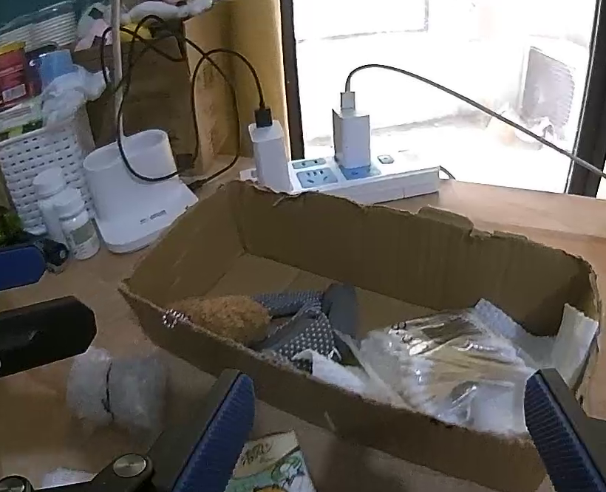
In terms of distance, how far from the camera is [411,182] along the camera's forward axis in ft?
1.369

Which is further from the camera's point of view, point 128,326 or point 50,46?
point 50,46

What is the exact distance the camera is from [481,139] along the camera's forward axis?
1.987 m

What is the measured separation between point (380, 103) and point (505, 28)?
0.760 m

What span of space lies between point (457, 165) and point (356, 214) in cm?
182.1

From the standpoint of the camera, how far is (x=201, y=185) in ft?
1.597

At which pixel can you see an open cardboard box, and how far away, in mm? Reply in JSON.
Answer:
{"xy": [396, 243], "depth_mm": 286}

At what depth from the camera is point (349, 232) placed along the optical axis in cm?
30.3

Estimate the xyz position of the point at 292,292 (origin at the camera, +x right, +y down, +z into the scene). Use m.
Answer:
(-0.008, 0.033, 0.326)

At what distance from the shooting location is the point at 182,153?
1.618 feet

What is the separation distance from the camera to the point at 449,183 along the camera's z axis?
1.449 ft

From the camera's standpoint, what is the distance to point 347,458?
0.222 m

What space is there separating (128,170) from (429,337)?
320 mm

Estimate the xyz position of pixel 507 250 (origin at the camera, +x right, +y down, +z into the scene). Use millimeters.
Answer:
(118, 3, 245)

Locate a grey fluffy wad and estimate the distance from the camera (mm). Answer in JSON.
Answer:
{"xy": [119, 387], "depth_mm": 241}

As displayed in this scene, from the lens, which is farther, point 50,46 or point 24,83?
point 50,46

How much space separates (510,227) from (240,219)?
0.229m

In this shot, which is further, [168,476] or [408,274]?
[408,274]

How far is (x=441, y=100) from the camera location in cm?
202.1
